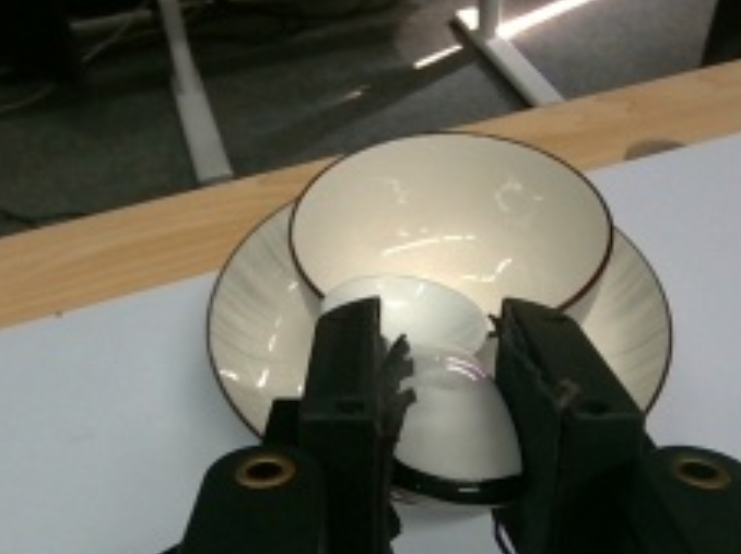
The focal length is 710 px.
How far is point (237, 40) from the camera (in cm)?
187.7
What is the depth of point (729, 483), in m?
0.071
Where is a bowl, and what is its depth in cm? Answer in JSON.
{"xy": [463, 211], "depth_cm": 29.7}
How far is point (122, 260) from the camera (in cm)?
38.4
